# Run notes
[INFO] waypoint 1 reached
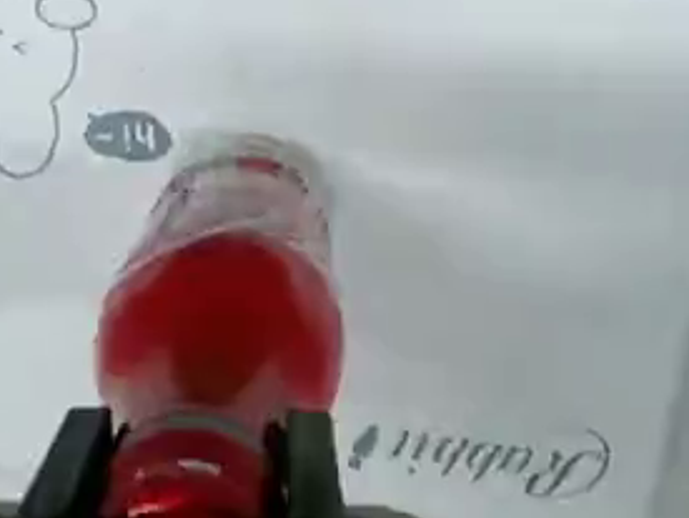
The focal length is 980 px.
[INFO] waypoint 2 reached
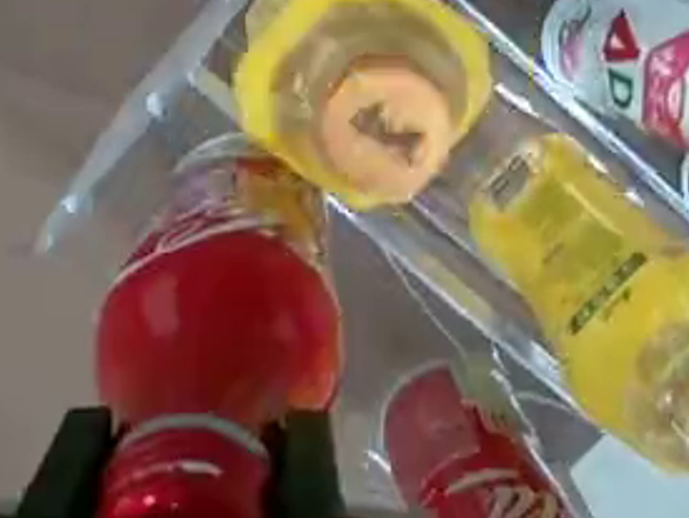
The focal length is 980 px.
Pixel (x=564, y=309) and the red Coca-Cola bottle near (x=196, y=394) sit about 186 millimeters from each other.
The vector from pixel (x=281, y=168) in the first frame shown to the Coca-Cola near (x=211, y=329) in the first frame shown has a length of 128 millimeters.
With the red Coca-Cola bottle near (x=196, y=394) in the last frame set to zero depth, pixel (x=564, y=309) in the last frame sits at 161 millimeters.
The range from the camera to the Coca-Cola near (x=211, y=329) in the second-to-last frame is 180 millimeters.
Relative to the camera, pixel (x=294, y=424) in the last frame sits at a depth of 145 millimeters.
